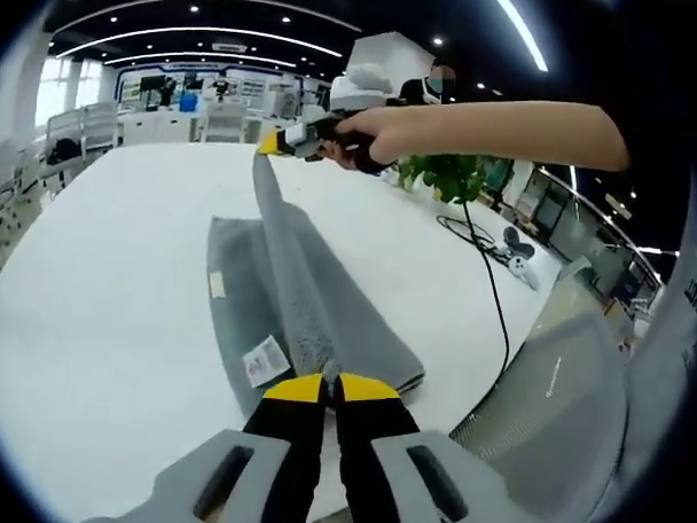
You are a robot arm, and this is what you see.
Of the spot at pixel (250, 311) and the spot at pixel (333, 299), the camera is closer to the spot at pixel (250, 311).
The Euclidean distance from the spot at pixel (300, 208) to the spot at pixel (504, 385) measures 508 mm.
From the viewpoint of this photo, the spot at pixel (504, 385) is 260 mm away.
The photo places the spot at pixel (315, 119) at a depth of 257 mm.
For the spot at pixel (360, 187) versus the spot at pixel (318, 67), the deeper object is the spot at pixel (318, 67).
The spot at pixel (300, 208) has a depth from the camera of 514 mm.
